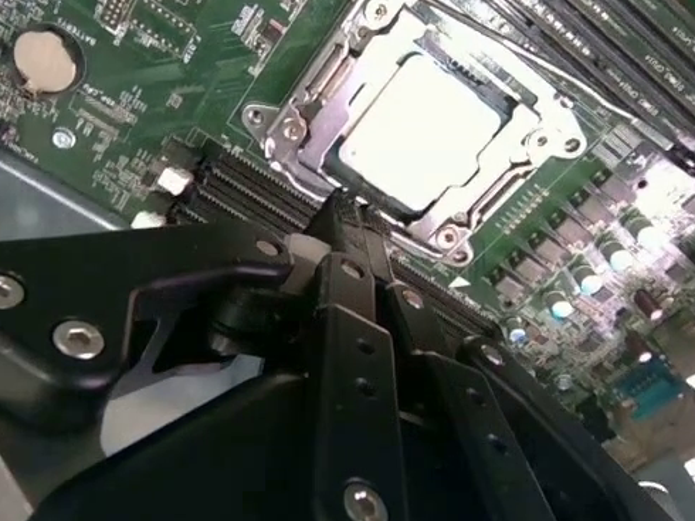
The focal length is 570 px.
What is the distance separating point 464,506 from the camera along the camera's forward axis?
0.249ft

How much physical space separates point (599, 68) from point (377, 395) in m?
0.151

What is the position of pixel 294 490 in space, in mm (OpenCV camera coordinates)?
(-6, 27, 66)

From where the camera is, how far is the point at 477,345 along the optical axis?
4.72 inches

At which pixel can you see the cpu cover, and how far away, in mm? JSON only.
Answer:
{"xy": [308, 107], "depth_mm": 185}

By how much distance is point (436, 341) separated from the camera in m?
0.112

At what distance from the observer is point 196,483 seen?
6.3 centimetres

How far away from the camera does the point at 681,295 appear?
234 millimetres

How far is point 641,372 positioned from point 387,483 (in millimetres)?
222

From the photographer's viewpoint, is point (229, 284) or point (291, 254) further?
point (291, 254)

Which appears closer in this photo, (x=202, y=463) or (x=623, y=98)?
(x=202, y=463)

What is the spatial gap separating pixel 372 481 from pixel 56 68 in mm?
170

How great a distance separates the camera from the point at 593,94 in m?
0.189

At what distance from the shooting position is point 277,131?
0.624 feet

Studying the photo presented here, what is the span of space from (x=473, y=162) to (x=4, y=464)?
6.55 inches

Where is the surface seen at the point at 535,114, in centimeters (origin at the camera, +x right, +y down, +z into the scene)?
(6.1, -4.8, 18.7)

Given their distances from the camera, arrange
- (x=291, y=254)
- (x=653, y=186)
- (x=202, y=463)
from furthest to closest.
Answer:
(x=653, y=186), (x=291, y=254), (x=202, y=463)

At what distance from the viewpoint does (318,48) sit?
0.179 metres
